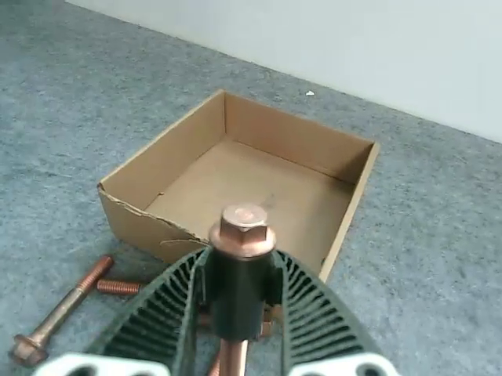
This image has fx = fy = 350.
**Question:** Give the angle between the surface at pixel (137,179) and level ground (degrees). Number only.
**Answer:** 87

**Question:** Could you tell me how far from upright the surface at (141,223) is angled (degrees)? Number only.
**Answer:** 3

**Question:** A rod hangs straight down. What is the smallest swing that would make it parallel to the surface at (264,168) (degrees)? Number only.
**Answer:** 90

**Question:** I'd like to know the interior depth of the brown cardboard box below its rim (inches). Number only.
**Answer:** 2.0

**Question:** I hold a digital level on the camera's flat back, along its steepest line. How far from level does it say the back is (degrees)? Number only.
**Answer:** 46

